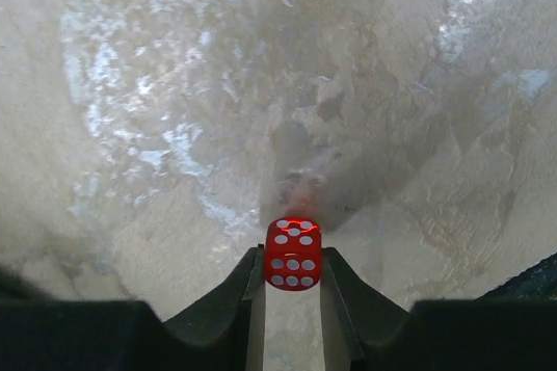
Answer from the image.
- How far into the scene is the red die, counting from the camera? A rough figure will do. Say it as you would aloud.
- Thirteen centimetres.
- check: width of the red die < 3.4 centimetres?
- Yes.
